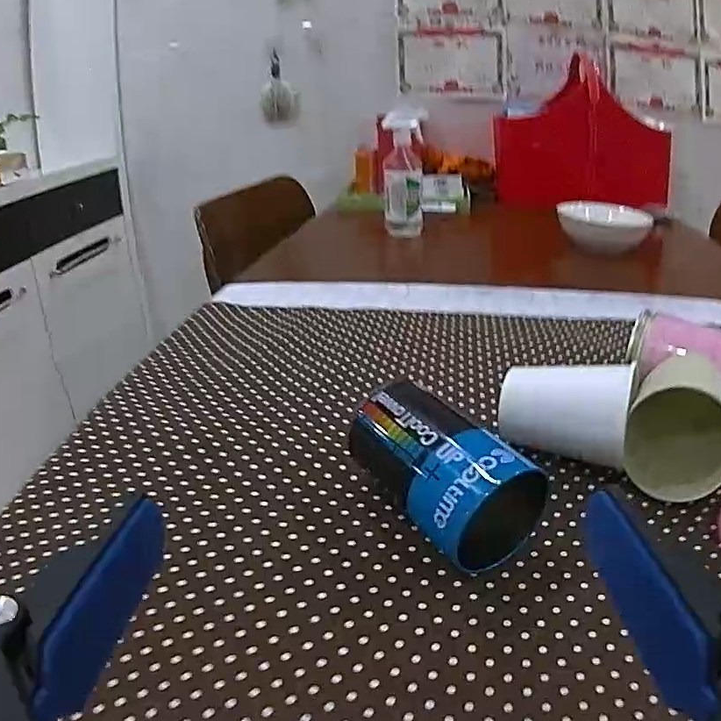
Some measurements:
real length of the blue can at (461,486)? [millimetres]
I'd guess 121 mm.
ok so the blue can at (461,486) and the green cup at (685,431), which one is further away from the camera in this shot
The green cup is deeper.
Does a 100 mm opening suffice to grasp the blue can at (461,486) across its width? (yes/no)
yes
